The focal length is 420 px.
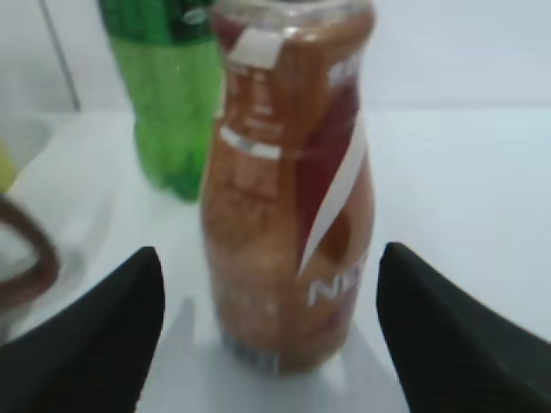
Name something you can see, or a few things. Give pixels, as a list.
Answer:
- coffee bottle (288, 185)

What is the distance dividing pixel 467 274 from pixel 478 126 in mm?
183

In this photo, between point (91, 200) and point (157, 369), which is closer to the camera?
point (157, 369)

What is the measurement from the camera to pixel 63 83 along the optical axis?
42.0cm

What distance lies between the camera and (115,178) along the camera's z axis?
13.23 inches

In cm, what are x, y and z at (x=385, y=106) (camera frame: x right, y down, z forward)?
(10.8, -8.5, 42.6)

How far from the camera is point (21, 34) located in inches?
15.08

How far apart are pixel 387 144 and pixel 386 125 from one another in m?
0.033

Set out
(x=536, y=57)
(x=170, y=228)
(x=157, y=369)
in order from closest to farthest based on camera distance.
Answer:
(x=157, y=369), (x=170, y=228), (x=536, y=57)

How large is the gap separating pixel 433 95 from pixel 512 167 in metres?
0.129

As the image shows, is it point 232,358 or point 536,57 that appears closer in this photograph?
point 232,358

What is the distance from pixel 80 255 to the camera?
0.274m

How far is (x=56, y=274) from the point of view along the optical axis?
9.88 inches

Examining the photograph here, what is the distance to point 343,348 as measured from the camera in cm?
21.6

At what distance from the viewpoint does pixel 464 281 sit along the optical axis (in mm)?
247

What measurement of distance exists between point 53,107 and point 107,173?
0.135 metres

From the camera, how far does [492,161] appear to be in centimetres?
34.0

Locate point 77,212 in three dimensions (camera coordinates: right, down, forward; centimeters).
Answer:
(-14.5, 1.5, 30.8)
